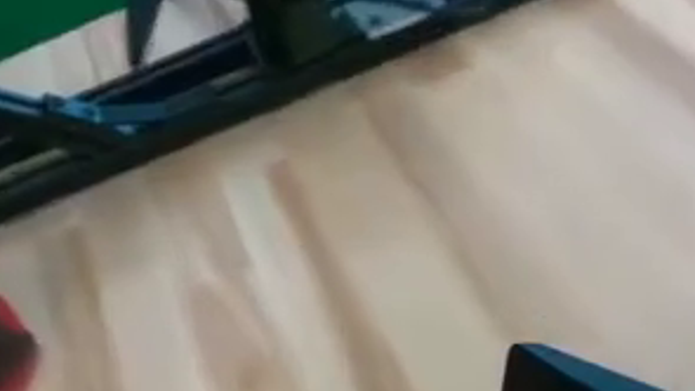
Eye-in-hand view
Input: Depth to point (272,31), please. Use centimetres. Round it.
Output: 48 centimeters.
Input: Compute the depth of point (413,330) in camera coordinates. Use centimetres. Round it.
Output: 38 centimeters.
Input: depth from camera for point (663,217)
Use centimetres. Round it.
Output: 40 centimeters.
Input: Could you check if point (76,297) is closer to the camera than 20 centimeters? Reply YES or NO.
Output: NO.
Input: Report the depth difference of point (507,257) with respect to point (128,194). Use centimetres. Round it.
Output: -7 centimeters.
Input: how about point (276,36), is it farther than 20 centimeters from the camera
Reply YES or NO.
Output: YES.
